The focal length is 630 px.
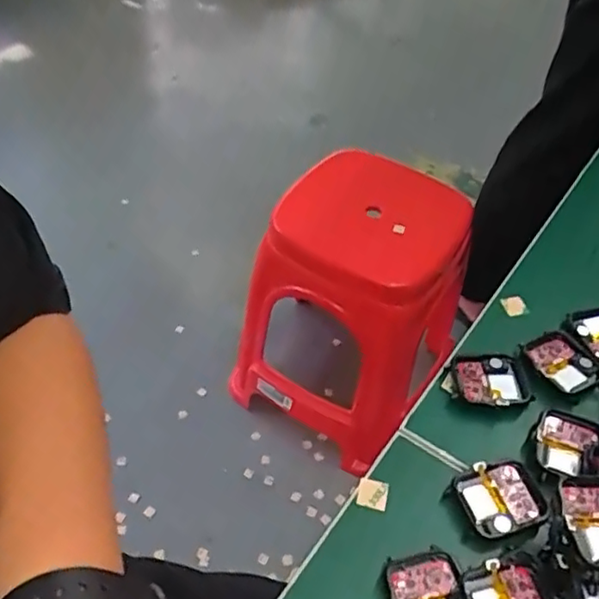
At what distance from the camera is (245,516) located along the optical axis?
108.2 cm

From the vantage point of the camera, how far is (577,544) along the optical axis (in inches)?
10.88

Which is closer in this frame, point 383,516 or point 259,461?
point 383,516

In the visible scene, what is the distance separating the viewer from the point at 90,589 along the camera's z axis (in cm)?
24.7

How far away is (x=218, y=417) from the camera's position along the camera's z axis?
119.4cm

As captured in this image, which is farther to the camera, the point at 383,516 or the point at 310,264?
the point at 310,264

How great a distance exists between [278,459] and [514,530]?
842 mm

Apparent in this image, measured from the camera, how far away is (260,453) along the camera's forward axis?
1137 millimetres

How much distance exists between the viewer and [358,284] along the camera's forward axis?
87.2 cm

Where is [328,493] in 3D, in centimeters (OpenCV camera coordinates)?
(5.0, 33.4, 108.8)

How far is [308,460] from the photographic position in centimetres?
113.1

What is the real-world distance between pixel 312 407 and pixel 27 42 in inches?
73.22

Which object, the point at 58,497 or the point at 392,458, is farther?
the point at 392,458

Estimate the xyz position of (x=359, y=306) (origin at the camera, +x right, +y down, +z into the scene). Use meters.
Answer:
(0.085, 0.010, 0.896)

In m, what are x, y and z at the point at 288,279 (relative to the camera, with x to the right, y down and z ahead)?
(-0.016, -0.030, 0.926)

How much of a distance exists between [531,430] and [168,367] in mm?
1080

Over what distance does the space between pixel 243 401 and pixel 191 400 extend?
11.5 centimetres

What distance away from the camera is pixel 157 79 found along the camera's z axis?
7.289ft

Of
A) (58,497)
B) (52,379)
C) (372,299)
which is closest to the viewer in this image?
(58,497)

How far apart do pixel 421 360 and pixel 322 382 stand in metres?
0.231

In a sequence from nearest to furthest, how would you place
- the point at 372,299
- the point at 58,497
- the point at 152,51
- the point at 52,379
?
the point at 58,497, the point at 52,379, the point at 372,299, the point at 152,51

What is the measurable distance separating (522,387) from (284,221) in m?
0.810

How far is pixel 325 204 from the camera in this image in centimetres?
106.9
